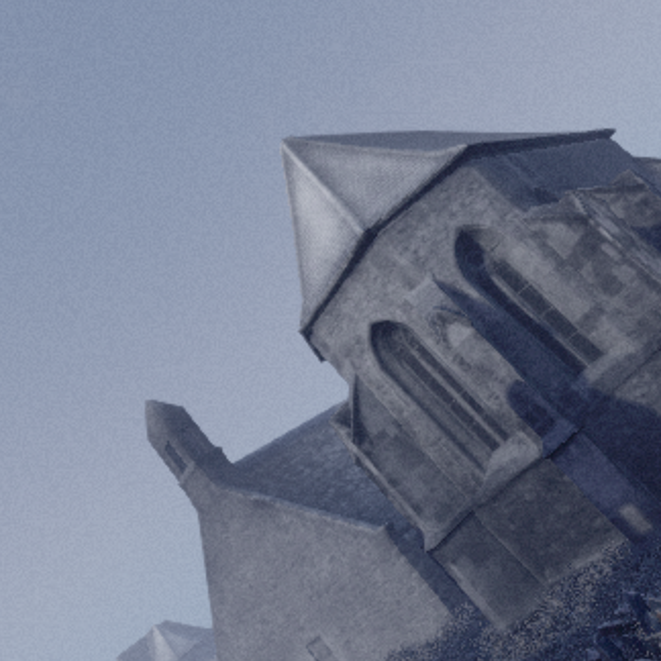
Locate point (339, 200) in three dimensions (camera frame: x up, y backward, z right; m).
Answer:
(2.86, -14.47, 0.20)

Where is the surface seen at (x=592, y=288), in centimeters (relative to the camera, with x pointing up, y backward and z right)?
(79, -1254, 500)

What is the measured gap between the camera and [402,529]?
64.7 feet

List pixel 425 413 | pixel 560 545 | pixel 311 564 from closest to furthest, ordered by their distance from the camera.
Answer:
pixel 560 545 → pixel 425 413 → pixel 311 564

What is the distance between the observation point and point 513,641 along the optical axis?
37.4 feet

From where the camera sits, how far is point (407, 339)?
13791mm

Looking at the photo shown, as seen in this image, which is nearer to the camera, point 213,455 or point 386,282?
point 386,282

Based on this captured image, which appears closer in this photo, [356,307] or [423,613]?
[356,307]

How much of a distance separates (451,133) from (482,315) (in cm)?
1065

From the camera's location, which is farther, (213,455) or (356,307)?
(213,455)

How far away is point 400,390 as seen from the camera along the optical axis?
13686 millimetres

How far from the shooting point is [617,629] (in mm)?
8053

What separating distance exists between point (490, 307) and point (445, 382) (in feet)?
6.33

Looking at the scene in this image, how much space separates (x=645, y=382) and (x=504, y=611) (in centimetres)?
499

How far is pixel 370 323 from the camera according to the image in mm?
13659

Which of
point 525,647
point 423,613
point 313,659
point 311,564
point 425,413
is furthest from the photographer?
point 313,659

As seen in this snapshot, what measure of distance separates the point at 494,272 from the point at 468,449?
3635 millimetres

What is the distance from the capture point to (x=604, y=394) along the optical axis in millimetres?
11827

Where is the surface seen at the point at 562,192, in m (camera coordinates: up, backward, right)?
(3.15, -15.11, 5.31)

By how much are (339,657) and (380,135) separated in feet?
57.0

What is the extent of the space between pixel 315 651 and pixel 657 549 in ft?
56.0

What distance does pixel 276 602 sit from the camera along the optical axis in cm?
2385

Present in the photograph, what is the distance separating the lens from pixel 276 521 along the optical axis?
73.2ft
